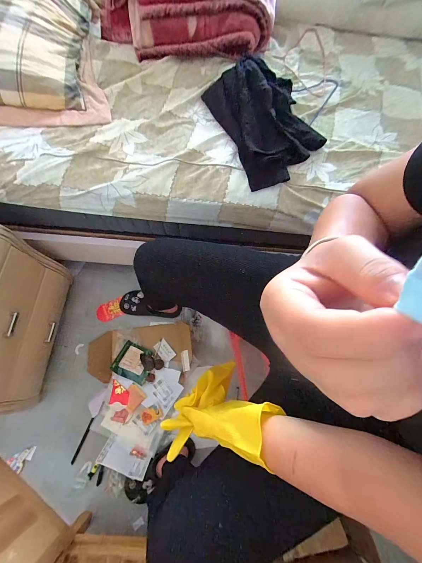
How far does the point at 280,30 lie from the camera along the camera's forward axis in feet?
2.624

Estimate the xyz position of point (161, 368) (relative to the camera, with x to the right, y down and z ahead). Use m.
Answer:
(-0.192, 0.335, 0.903)

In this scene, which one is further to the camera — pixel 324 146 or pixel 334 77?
pixel 334 77

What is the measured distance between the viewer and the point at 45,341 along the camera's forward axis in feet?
2.756

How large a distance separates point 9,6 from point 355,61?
108.1cm

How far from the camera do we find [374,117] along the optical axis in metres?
0.729

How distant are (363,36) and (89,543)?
1798 millimetres

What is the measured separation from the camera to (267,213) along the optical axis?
650 mm

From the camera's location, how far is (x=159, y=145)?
2.196ft

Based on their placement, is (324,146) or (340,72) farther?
(340,72)

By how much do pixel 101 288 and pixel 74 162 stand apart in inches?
22.05

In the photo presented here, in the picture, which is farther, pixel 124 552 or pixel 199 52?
pixel 199 52

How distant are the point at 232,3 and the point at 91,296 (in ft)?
3.632

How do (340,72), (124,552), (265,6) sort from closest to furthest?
(124,552) < (265,6) < (340,72)

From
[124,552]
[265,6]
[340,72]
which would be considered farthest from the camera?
[340,72]

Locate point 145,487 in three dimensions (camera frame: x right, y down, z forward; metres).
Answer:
(-0.204, 0.643, 0.732)

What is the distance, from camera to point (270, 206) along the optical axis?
2.101 feet

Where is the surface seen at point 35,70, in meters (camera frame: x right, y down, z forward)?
(-0.474, -0.570, 0.633)

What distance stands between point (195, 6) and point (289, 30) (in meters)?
0.347

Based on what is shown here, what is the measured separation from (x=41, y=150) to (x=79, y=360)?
2.417 ft

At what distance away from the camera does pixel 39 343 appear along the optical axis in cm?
81.7

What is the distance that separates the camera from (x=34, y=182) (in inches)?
24.07

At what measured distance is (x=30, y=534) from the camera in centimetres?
57.9
